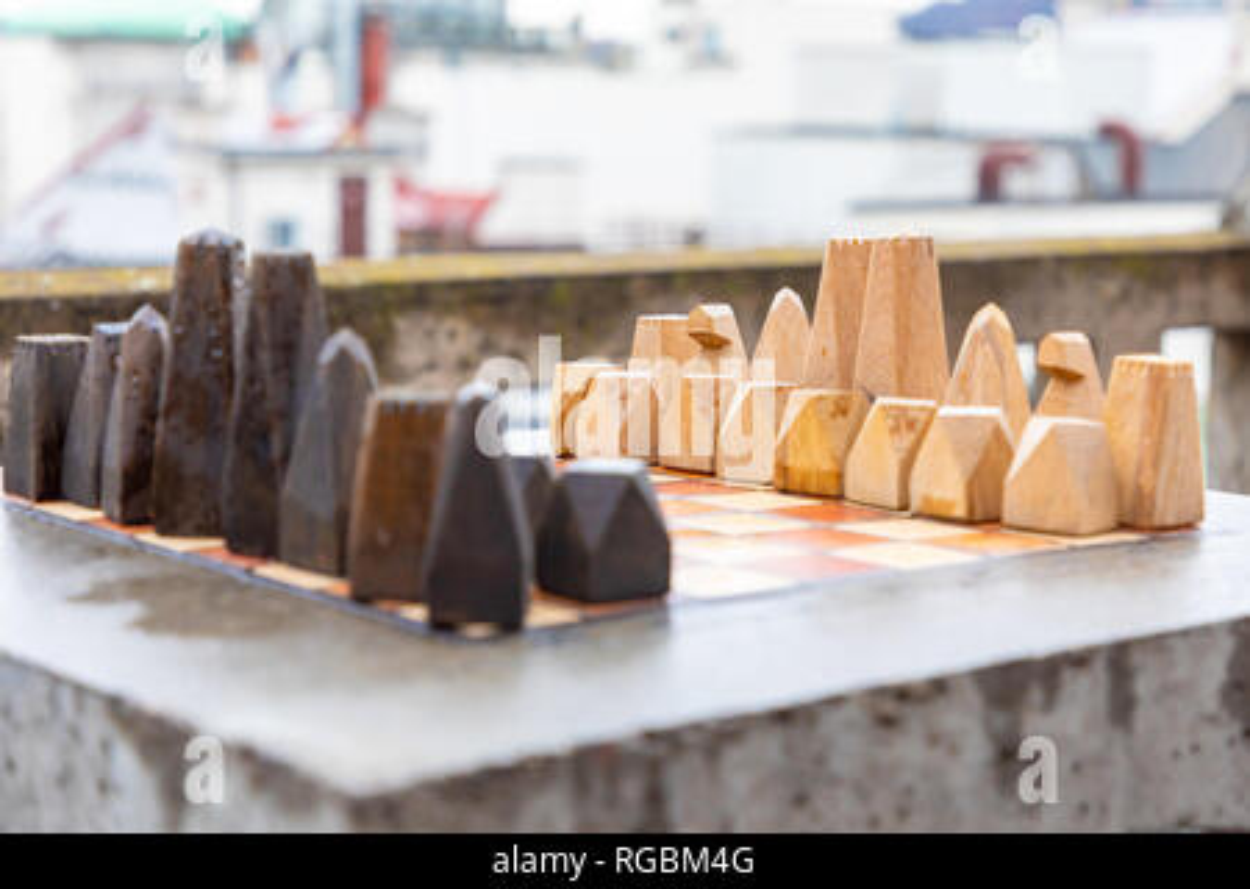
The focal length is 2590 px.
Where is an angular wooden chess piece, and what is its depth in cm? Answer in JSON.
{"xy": [198, 387], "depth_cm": 80.8}
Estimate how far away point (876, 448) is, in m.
0.855
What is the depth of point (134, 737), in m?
0.656
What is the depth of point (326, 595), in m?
0.734
